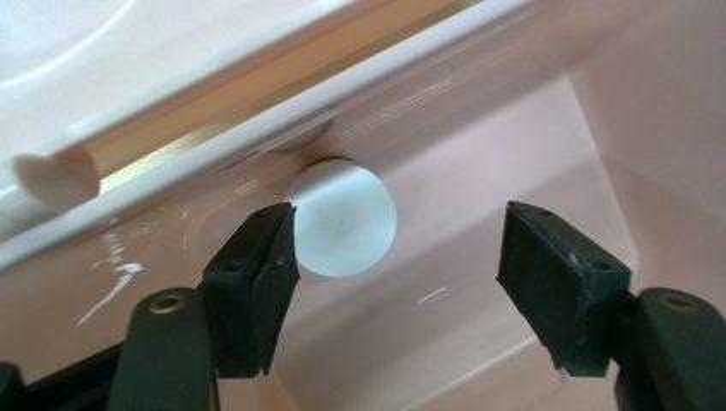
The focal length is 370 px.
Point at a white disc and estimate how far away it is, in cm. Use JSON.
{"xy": [341, 216], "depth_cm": 12.7}
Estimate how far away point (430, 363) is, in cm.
20.0
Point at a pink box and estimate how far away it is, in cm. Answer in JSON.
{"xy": [480, 154], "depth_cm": 18.7}
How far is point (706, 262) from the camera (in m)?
0.168
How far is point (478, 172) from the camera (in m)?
0.188
